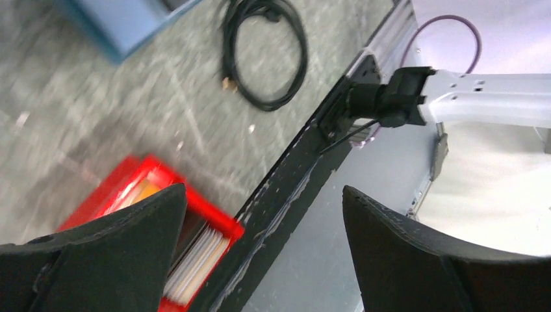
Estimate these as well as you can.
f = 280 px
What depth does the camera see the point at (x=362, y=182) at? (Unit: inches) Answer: I'd estimate 24 inches.
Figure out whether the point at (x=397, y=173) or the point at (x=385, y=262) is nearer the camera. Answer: Going with the point at (x=385, y=262).
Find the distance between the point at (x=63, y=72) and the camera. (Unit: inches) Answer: About 10 inches from the camera.
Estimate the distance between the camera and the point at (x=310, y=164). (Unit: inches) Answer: About 20 inches.
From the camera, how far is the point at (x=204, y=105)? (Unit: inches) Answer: I'd estimate 14 inches.
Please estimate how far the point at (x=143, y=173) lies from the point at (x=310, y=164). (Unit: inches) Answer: Straight line: 12 inches.
